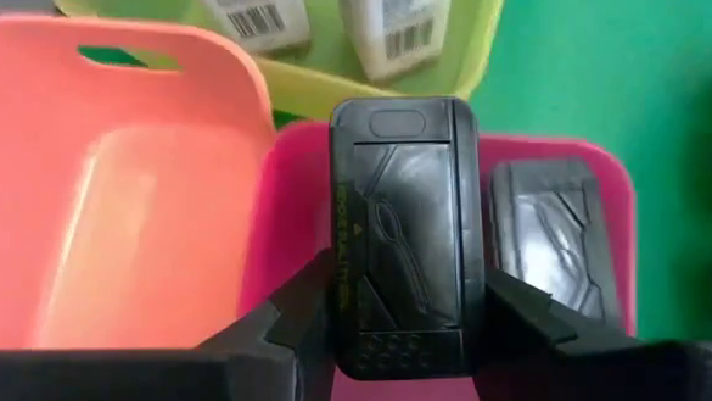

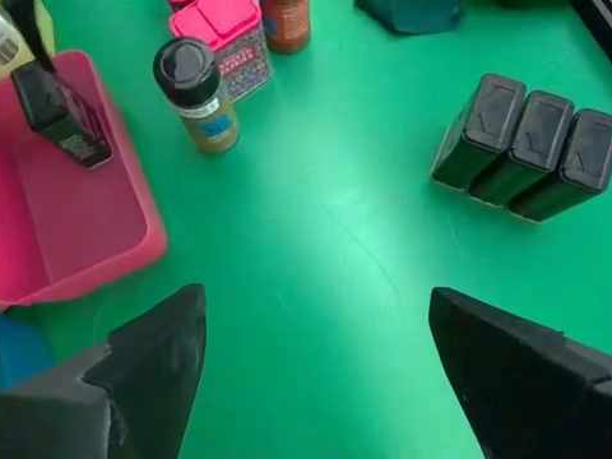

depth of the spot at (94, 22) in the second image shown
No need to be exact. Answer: The spot at (94, 22) in the second image shown sits about 0.42 meters away.
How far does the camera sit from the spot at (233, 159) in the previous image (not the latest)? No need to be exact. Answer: Looks like 0.22 meters.
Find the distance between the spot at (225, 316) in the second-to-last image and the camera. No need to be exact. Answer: I'd estimate 0.20 meters.
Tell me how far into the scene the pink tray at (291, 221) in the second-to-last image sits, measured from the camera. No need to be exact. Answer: Close to 0.17 meters.
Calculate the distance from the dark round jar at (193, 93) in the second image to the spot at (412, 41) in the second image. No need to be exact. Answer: Around 0.23 meters.
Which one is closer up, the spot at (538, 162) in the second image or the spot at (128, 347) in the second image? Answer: The spot at (128, 347) in the second image, I think.
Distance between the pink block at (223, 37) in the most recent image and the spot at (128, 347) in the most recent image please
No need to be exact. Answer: Straight line: 0.30 meters.
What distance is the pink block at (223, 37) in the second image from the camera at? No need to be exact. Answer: About 0.32 meters.
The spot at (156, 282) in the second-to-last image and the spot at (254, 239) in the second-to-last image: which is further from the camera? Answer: I'd go with the spot at (156, 282) in the second-to-last image.
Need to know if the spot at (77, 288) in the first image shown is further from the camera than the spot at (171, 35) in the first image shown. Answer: yes
